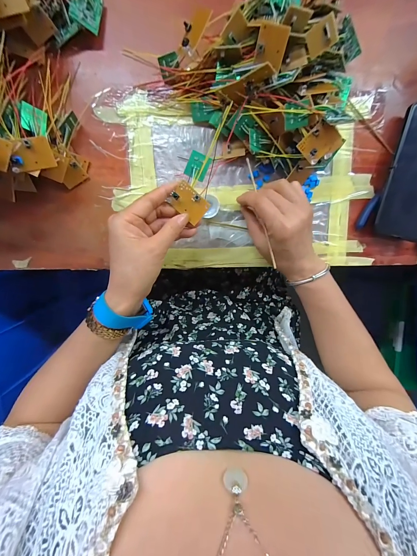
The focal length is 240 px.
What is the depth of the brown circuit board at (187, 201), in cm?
27.2
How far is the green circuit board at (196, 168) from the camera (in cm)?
27.9
